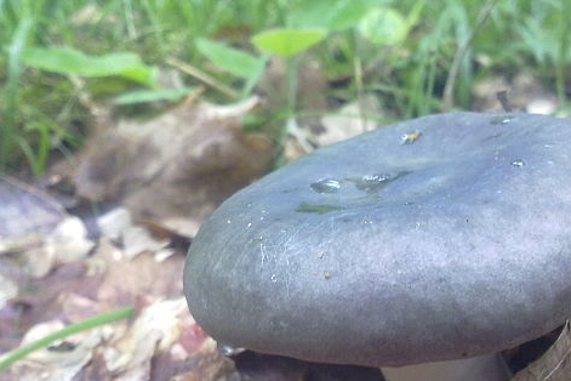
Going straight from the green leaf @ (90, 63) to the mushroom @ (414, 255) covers 18.7 cm.
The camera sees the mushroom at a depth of 17.2 cm.
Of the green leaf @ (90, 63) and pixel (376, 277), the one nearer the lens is pixel (376, 277).
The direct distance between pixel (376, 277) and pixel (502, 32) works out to 26.4 cm.
